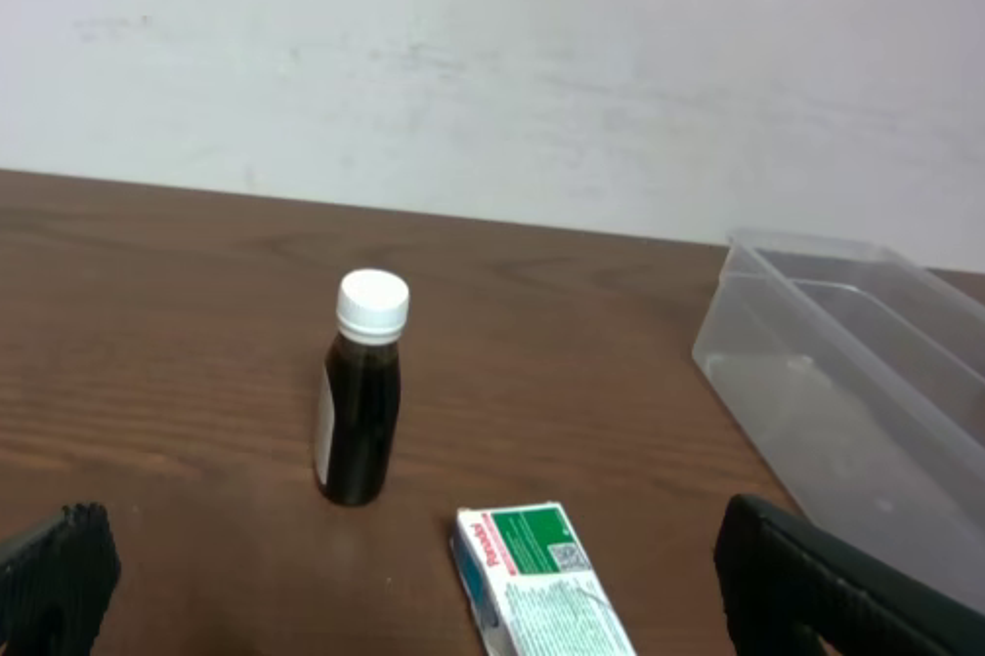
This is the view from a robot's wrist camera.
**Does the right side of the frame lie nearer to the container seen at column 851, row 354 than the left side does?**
Yes.

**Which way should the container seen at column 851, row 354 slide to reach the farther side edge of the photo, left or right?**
Left.

